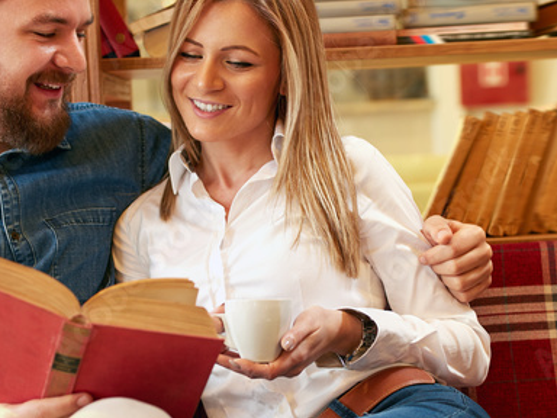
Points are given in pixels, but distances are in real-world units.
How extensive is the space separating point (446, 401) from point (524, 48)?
1070 mm

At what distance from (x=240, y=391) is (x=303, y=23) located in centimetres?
59

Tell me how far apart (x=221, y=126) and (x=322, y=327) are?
42 centimetres

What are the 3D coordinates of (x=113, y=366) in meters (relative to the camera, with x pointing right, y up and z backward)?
(-0.20, -0.19, -1.31)

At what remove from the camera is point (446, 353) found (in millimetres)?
1588

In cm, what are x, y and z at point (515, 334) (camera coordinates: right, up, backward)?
(39, -21, -181)

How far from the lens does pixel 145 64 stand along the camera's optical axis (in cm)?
229

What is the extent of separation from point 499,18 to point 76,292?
113cm

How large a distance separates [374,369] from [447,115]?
2.98 m

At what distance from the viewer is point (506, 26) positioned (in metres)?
2.35

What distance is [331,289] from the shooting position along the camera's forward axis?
5.48 feet

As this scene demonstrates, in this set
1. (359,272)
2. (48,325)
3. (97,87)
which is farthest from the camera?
(97,87)

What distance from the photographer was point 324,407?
1618 millimetres

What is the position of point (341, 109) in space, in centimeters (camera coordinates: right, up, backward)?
(25, 39, -441)

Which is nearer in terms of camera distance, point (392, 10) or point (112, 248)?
point (112, 248)

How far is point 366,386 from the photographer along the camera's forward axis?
1.61 meters

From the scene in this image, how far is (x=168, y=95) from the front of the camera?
183cm

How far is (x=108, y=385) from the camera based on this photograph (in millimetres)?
1346

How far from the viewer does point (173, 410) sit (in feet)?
4.67

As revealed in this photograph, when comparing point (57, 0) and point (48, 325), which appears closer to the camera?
point (48, 325)

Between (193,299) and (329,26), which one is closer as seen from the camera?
(193,299)

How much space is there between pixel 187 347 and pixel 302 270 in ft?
1.33

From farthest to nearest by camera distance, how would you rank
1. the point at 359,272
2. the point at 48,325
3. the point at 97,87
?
the point at 97,87
the point at 359,272
the point at 48,325
